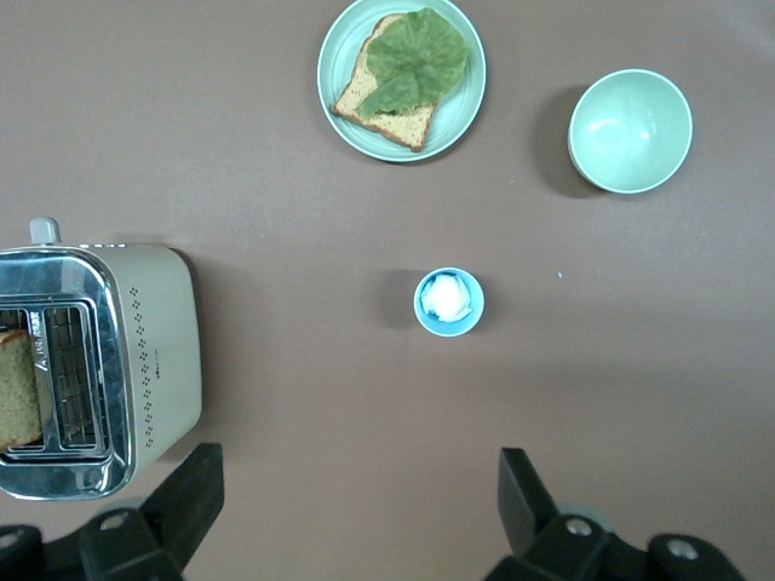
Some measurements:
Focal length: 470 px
[INFO] lateral correction for the toaster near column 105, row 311: left
[INFO] TCP vertical move in camera frame for the toaster: up
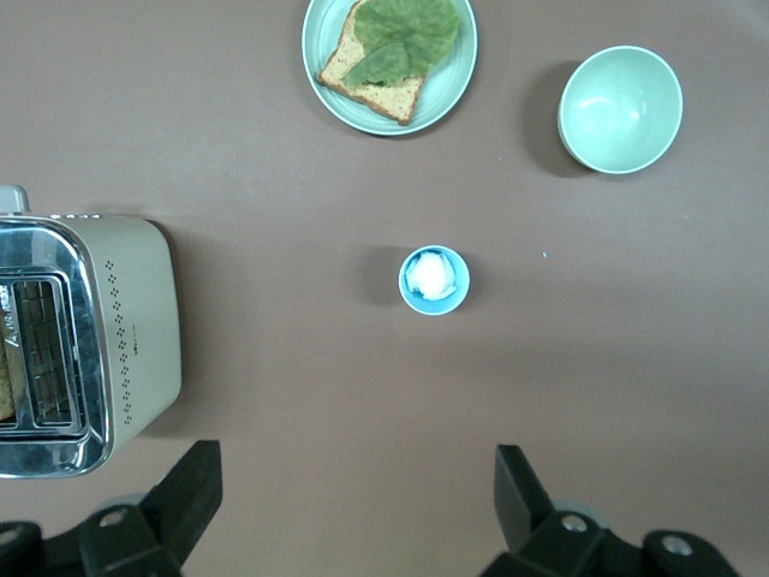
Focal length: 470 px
[INFO] lateral correction for the toaster: left
